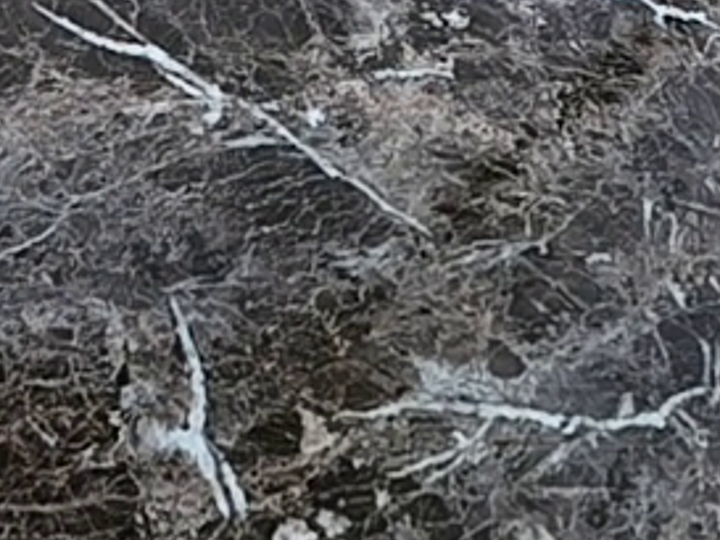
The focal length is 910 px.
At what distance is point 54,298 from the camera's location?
0.868 ft

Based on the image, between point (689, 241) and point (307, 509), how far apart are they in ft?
0.808

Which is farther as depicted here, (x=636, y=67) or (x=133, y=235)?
(x=636, y=67)

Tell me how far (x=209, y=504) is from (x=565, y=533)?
5.12 inches

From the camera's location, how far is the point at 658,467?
341 mm

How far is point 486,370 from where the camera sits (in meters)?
0.325

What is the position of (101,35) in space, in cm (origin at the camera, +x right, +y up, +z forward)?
(-9.6, 8.5, 31.6)

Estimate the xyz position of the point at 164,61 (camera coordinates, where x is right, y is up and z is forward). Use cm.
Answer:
(-7.3, 7.6, 32.4)

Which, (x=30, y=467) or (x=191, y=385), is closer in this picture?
(x=30, y=467)

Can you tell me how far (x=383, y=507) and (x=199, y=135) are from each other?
14.3cm

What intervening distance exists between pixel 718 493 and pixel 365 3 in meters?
0.261

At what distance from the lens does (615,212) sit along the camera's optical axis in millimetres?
403

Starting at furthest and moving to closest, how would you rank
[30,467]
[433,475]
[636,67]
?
[636,67]
[433,475]
[30,467]

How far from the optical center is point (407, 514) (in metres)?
0.284

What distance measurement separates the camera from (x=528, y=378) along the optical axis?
333mm

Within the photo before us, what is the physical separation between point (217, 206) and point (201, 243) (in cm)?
1.6

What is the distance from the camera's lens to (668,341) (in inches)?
14.93

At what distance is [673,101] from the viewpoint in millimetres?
472

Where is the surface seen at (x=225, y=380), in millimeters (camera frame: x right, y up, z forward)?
(-42, -34, 278)

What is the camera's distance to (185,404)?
10.56 inches

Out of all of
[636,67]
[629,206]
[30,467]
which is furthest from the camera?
[636,67]
